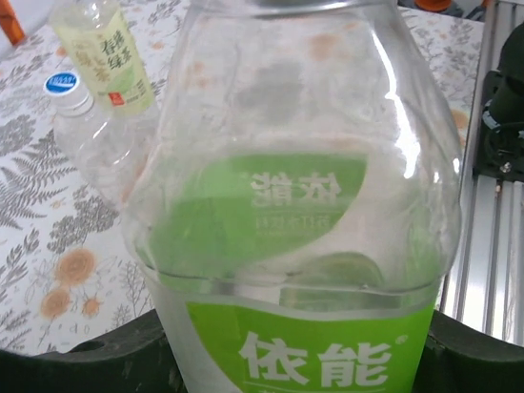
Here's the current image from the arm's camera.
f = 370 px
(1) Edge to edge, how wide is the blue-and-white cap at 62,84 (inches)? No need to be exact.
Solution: About 1 in.
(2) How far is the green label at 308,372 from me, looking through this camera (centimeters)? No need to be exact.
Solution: Roughly 7 cm from the viewpoint.
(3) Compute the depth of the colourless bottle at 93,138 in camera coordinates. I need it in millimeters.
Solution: About 350 mm.
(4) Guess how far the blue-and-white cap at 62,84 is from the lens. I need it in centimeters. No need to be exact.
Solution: Looks like 31 cm.
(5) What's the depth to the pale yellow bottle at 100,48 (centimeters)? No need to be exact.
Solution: Looks like 35 cm.
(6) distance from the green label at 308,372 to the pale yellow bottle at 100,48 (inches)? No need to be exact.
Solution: Around 15 in, point to point.
